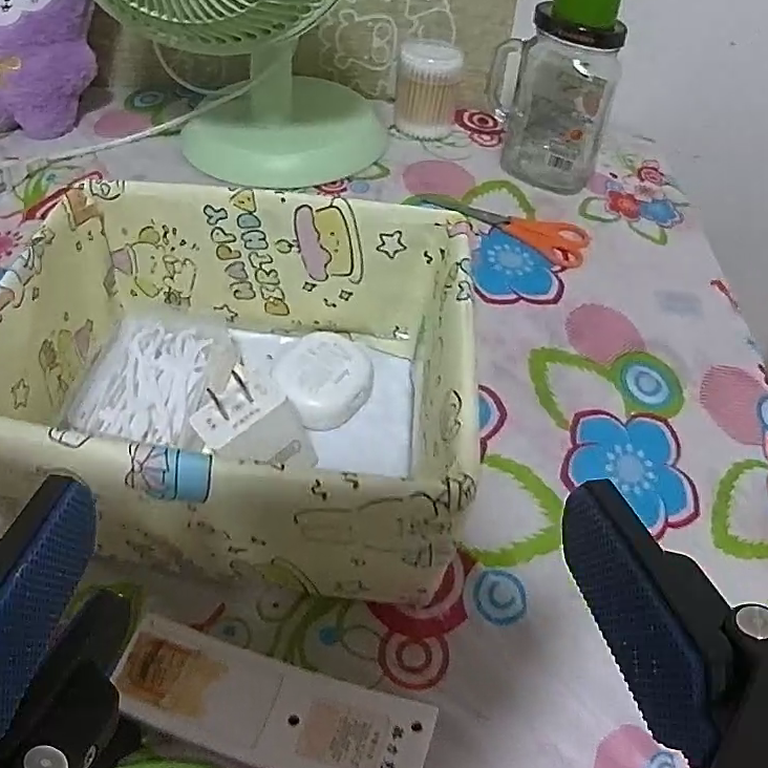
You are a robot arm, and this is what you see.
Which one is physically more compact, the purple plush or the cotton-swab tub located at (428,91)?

the cotton-swab tub

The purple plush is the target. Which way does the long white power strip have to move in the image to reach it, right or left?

left

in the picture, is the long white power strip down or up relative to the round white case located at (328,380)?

down

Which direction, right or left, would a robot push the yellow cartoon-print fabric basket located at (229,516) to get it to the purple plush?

left

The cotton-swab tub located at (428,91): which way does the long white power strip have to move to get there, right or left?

right

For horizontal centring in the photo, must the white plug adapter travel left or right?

right

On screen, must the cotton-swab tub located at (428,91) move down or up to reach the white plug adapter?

down

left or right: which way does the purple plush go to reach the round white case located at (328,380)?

right

